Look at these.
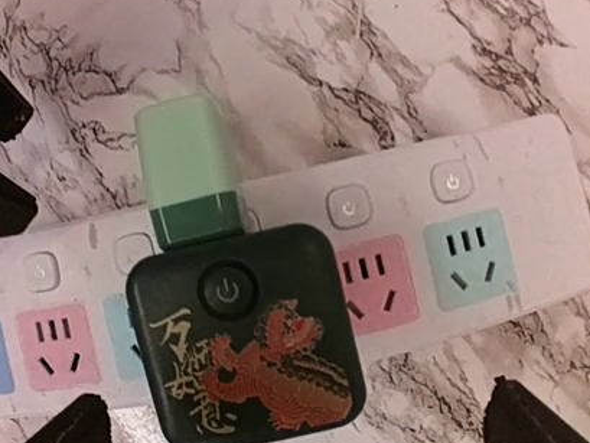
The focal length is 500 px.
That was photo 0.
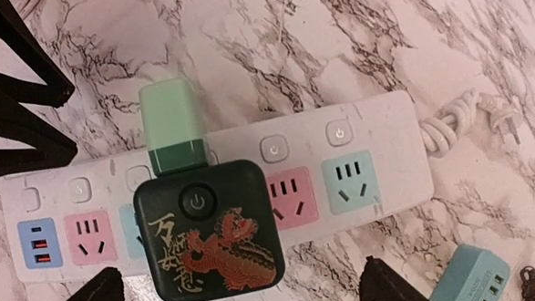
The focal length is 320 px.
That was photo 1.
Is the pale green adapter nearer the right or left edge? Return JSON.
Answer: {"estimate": "left"}
